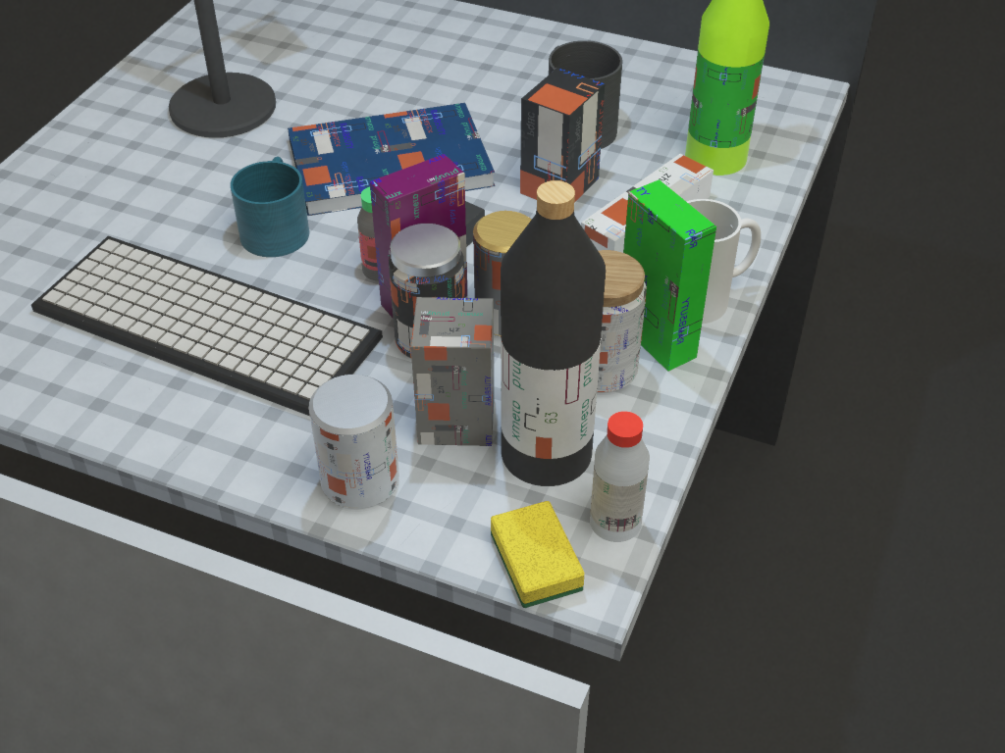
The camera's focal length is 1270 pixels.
* **the sponge @ (537, 554) width:** 0.06 m.
* **lens-to-keyboard @ (207, 323) distance:** 1.33 m.
* **closer to camera (the box @ (669, 270) vs the book @ (383, 151)):** The box.
* **the sponge @ (537, 554) tip-to-tip length:** 0.09 m.
* **the sponge @ (537, 554) depth from viewpoint:** 1.11 m.
* **distance the book @ (383, 151) to the sponge @ (537, 554):** 0.63 m.
